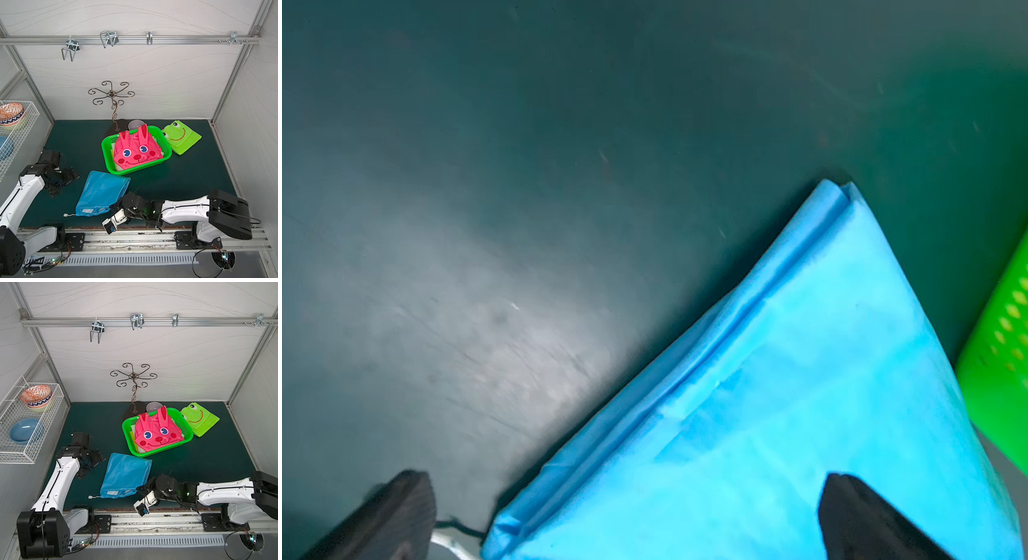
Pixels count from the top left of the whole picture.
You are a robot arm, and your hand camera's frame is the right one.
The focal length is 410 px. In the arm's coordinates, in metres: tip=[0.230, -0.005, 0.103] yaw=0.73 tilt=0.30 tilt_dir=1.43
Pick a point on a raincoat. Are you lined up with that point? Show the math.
Raincoat: at (778, 407)
Spot straight below the gripper: (582, 334)
Error right in the picture ≈ 0.091 m
Error up in the picture ≈ -0.040 m
Picture right, in the arm's axes = (cos(yaw), sin(yaw)) = (cos(0.73), sin(0.73)) = (0.745, 0.667)
Picture up, in the arm's axes = (-sin(yaw), cos(yaw)) = (-0.667, 0.745)
Move = error right · picture right + error up · picture up = 0.091 · (0.745, 0.667) + (-0.040) · (-0.667, 0.745) = (0.094, 0.031) m
Target = tip + move = (0.230, -0.005) + (0.094, 0.031) = (0.324, 0.026) m
Length of the move = √(0.094² + 0.031²) = 0.099 m
Lined up (within 0.02 m)? 0.099 ≥ 0.02, so no
